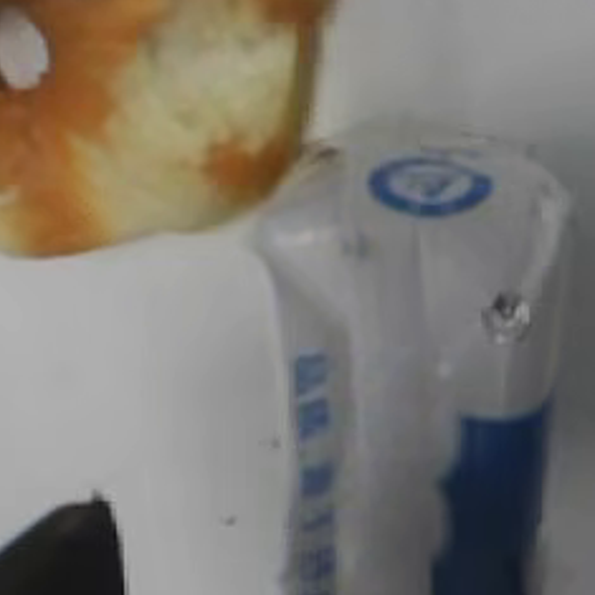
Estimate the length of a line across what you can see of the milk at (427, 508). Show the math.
True span ≈ 2.8 cm
Endpoints: (289, 508), (543, 508)
Apparent span = 543 - 289 = 254 px
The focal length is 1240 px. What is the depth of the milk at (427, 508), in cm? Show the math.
Depth = focal length × true span / apparent span = 1240 × 2.8 / 254 = 13.7 cm
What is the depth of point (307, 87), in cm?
21.0
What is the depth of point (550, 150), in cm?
23.0
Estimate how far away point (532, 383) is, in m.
0.130
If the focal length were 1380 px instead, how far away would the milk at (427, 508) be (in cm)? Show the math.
Depth = focal length × true span / apparent span = 1380 × 2.8 / 254 = 15.2 cm
